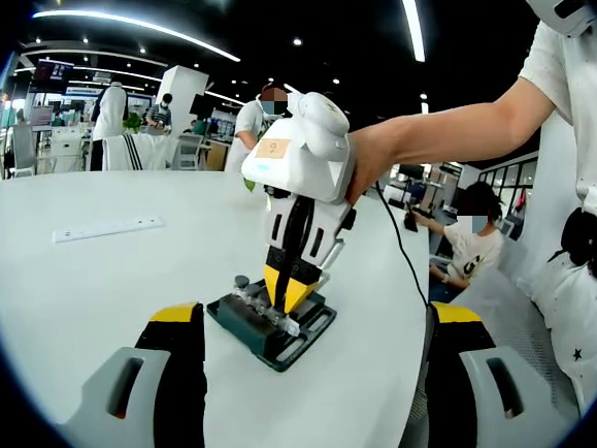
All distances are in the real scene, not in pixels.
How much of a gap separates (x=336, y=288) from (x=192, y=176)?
91.8 cm

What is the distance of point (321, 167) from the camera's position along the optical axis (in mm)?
148

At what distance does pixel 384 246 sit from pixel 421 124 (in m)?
0.595

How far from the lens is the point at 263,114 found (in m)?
1.506

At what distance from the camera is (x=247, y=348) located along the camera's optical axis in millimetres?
227

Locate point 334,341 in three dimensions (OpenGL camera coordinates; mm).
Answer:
(49, -165, -271)

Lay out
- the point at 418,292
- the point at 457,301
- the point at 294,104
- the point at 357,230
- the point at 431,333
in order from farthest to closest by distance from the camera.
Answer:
the point at 357,230, the point at 418,292, the point at 457,301, the point at 294,104, the point at 431,333

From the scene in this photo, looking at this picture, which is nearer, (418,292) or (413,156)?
(413,156)

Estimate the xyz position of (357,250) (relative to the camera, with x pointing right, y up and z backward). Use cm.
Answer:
(17.2, -7.8, -62.0)

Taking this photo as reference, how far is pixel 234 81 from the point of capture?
491.1 centimetres

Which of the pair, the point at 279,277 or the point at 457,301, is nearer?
the point at 279,277

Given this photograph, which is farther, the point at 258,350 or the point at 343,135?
the point at 258,350

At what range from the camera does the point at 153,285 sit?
0.266m

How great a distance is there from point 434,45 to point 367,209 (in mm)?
2549

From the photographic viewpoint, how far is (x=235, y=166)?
1.546 m

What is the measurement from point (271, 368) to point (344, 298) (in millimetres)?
206

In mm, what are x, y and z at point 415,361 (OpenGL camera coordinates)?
(169, -208, -240)

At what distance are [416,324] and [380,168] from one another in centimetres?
31.0

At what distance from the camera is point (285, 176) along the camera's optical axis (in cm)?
13.8

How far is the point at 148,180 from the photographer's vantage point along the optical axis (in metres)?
0.729

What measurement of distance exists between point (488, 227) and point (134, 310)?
1.361m

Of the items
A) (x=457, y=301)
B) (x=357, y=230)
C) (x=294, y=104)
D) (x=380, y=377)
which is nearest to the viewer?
(x=294, y=104)

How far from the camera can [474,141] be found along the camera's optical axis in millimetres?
153
